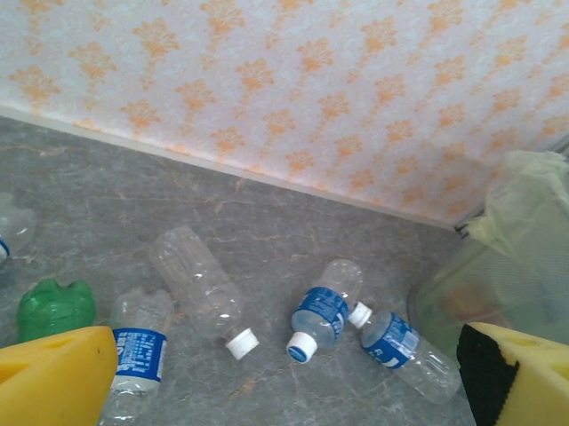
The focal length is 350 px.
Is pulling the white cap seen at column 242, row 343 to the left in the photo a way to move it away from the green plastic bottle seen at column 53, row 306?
no

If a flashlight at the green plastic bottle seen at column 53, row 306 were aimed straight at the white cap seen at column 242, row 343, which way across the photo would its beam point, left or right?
right

